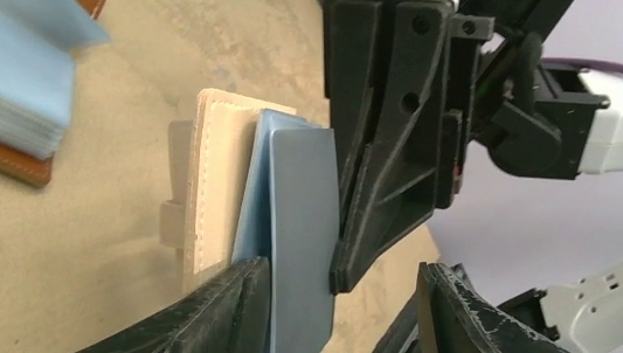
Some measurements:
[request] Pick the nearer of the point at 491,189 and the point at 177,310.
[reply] The point at 177,310
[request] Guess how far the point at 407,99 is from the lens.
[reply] 21.0 centimeters
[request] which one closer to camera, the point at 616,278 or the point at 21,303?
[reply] The point at 21,303
